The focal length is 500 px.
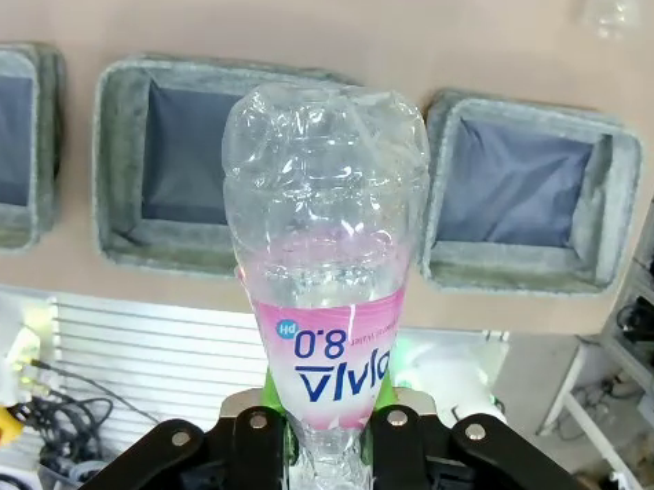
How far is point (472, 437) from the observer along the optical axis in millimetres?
109

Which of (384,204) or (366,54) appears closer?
(384,204)

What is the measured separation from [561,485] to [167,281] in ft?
1.888

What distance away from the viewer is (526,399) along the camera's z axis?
2005 millimetres

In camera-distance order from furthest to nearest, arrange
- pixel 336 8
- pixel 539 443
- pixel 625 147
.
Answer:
pixel 539 443 → pixel 625 147 → pixel 336 8

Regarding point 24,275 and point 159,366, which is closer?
point 24,275

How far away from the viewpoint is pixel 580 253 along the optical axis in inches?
25.53

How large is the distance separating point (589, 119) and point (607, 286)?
227 mm

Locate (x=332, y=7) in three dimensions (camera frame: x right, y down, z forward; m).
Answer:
(0.009, -0.262, 0.510)

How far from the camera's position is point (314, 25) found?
51.5 cm

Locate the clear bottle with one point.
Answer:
[328, 212]

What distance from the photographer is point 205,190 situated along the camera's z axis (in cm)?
56.6

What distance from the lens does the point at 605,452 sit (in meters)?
1.633

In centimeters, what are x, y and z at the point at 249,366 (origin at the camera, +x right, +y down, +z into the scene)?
(-13.3, 21.4, 85.0)

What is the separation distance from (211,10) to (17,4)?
23.5cm

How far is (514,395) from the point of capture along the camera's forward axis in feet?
6.499

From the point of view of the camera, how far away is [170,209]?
56.7 centimetres

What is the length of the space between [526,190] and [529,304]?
184 millimetres
